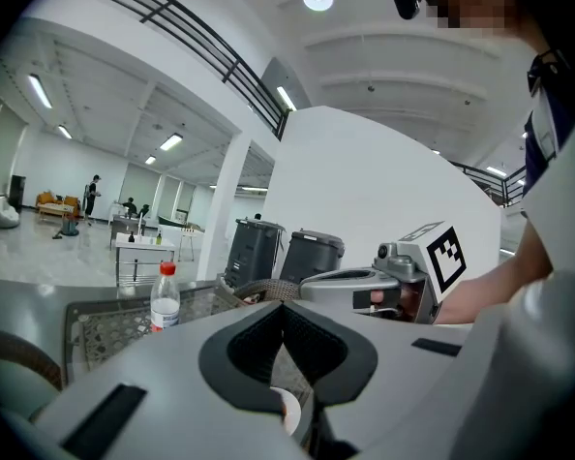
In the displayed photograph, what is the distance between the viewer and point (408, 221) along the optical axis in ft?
5.25

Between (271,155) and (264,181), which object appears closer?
(271,155)

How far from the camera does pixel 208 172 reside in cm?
439.3

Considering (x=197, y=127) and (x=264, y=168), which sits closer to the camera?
(x=197, y=127)

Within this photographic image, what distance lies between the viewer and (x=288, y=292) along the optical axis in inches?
34.41

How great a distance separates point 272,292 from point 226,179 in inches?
64.90

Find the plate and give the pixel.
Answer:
[288,412]

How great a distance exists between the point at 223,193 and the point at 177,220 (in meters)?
4.94

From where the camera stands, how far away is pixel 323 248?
132.6 cm

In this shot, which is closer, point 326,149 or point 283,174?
point 326,149

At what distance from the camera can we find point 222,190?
186.4 cm

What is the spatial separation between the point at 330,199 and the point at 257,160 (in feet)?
6.96

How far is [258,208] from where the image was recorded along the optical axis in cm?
534.0

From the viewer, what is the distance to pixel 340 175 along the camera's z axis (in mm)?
2071

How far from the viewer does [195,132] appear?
2233mm

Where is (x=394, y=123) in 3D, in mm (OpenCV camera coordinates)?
(3938, -3854, 3973)

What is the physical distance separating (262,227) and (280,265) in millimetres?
693

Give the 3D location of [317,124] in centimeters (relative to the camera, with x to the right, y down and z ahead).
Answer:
(58.4, -195.3, 234.7)
